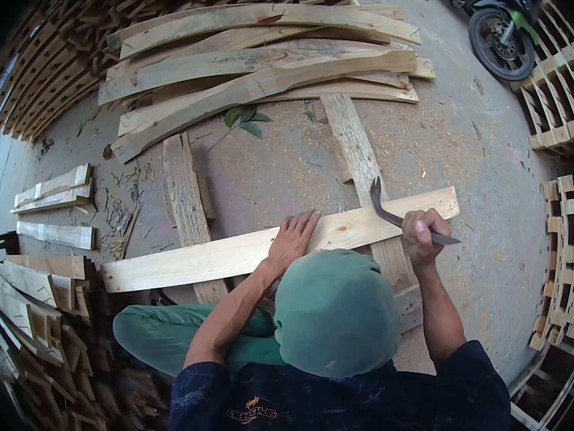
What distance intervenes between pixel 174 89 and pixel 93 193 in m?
0.56

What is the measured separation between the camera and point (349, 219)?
21.64 inches

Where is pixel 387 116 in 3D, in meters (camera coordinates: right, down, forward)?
(0.374, -0.374, 0.706)

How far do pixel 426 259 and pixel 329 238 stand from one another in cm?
27.9

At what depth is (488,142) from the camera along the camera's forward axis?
718 millimetres

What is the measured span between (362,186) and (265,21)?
65.1cm

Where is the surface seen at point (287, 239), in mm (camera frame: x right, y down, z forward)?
(2, 55, 503)

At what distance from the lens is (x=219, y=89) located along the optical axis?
59.4 cm

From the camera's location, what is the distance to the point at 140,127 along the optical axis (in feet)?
1.97

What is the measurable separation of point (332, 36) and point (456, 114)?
2.192ft

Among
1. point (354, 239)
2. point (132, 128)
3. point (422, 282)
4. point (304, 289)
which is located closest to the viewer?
point (304, 289)

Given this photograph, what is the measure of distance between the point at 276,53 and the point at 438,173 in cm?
73.5

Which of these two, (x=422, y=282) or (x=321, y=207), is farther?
(x=321, y=207)

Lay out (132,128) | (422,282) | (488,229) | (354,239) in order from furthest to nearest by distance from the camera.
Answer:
(488,229)
(132,128)
(354,239)
(422,282)

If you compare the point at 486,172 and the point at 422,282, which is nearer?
the point at 422,282

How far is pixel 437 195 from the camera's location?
0.57 m

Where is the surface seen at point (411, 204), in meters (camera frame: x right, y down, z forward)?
(0.350, -0.031, 0.549)

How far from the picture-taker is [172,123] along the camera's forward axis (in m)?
0.62

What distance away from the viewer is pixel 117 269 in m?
0.52

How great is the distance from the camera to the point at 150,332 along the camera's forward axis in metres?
0.33

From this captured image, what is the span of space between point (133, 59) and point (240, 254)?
2.919 feet

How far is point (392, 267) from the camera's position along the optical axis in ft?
1.87

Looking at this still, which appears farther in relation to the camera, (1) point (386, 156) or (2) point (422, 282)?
(1) point (386, 156)
